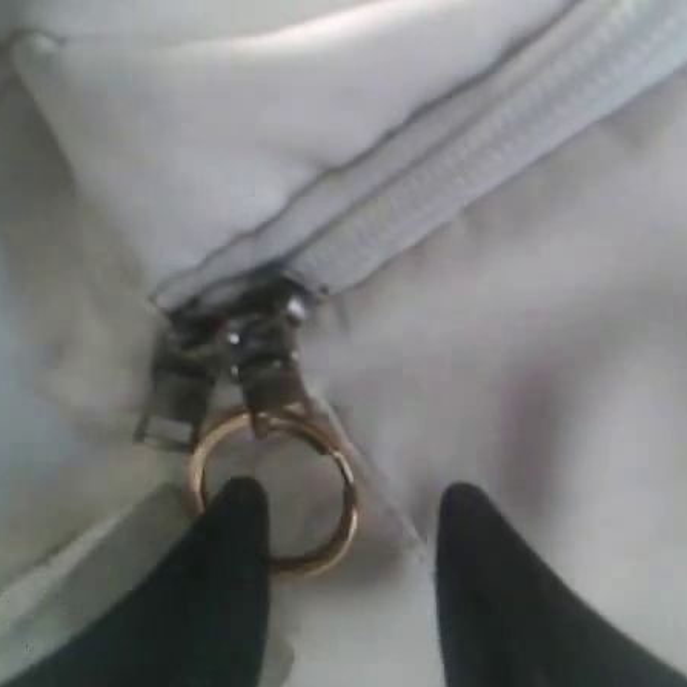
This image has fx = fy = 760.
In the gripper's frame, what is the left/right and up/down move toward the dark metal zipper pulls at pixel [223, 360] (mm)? Go 22 mm left and 21 mm up.
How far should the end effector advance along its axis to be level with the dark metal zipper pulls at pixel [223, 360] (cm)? Looks like 2.4 cm.
